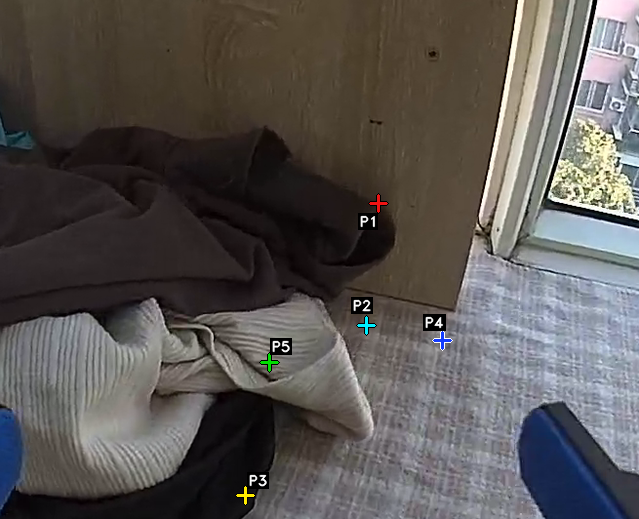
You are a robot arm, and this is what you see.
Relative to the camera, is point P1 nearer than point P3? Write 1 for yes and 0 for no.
0
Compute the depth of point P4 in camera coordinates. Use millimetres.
377 mm.
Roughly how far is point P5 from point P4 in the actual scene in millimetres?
124 mm.
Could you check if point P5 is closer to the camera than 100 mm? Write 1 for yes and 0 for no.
0
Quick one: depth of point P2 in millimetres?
386 mm.
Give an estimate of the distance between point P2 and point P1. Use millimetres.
81 mm.
